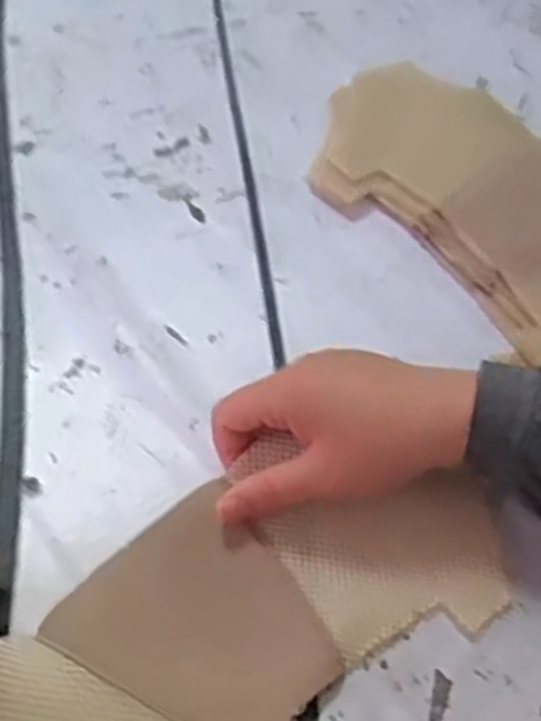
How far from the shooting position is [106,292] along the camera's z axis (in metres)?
0.58

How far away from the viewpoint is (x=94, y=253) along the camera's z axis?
60.0 cm

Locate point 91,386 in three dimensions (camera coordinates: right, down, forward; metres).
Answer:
(-0.099, 0.015, 0.539)

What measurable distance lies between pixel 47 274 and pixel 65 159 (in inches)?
4.30

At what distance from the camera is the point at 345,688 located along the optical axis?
16.43 inches

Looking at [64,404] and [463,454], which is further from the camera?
[64,404]

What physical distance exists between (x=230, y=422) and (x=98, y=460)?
0.277 ft

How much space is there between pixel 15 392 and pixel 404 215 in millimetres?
265

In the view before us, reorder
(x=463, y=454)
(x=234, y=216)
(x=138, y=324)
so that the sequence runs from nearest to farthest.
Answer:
(x=463, y=454), (x=138, y=324), (x=234, y=216)

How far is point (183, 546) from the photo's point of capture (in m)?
0.46

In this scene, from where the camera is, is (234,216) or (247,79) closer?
(234,216)

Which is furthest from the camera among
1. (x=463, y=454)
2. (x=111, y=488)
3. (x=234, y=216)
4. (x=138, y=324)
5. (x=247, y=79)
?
(x=247, y=79)

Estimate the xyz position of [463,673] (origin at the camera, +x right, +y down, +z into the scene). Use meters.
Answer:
(0.089, 0.145, 0.421)

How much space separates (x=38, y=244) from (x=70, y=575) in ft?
0.77

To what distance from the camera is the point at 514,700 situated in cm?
41.2

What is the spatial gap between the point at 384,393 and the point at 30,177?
32.3 cm

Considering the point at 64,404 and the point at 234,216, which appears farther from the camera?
the point at 234,216

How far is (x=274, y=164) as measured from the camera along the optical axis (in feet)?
2.16

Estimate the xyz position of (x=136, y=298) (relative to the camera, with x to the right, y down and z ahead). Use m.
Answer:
(-0.079, -0.036, 0.578)

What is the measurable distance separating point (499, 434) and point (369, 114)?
0.30m

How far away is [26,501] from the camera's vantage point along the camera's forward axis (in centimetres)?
49.6

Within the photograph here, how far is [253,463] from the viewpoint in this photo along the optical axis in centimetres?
47.6

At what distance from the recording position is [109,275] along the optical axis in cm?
58.9
